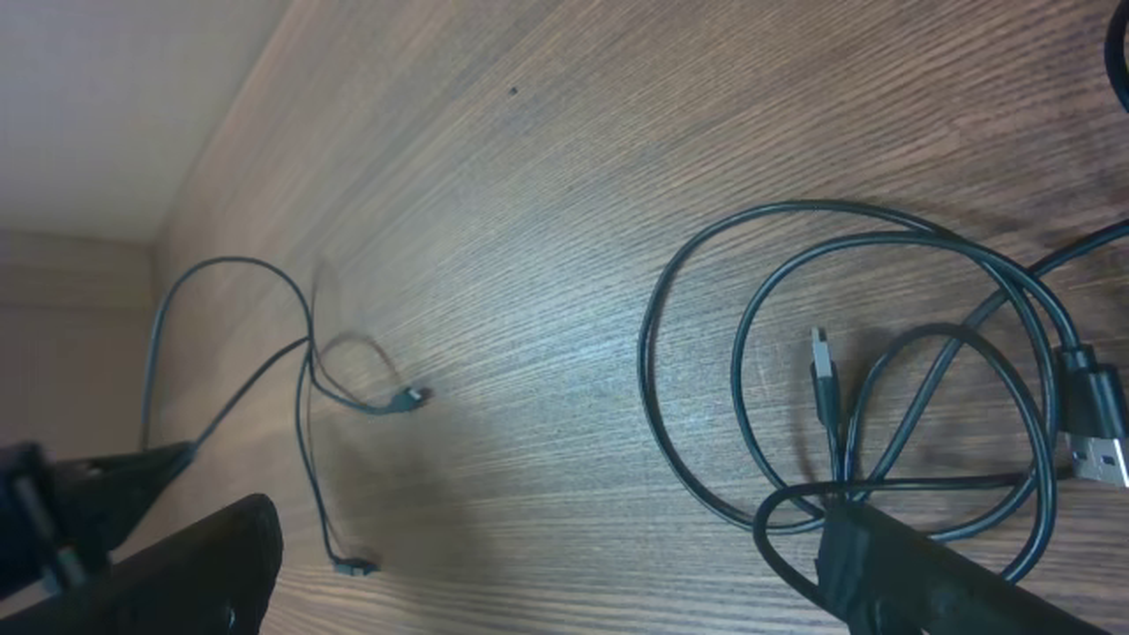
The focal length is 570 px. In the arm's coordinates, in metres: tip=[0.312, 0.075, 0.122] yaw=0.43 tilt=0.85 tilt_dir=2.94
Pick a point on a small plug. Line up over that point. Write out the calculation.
Small plug: at (1096, 415)
Spot straight below the gripper: (822, 432)
Offset right in the picture ≈ 0.067 m
Offset up in the picture ≈ 0.013 m
Picture right, in the arm's axes = (cos(yaw), sin(yaw)) = (cos(0.43), sin(0.43)) = (0.909, 0.417)
Picture up, in the arm's axes = (-sin(yaw), cos(yaw)) = (-0.417, 0.909)
Move = offset right × picture right + offset up × picture up = 0.067 × (0.909, 0.417) + 0.013 × (-0.417, 0.909) = (0.055, 0.040) m
New position = tip + move = (0.312, 0.075) + (0.055, 0.040) = (0.367, 0.115) m
Distance to move = √(0.055² + 0.040²) = 0.068 m
Already lined up (within 0.02 m)? 0.068 ≥ 0.02, so no
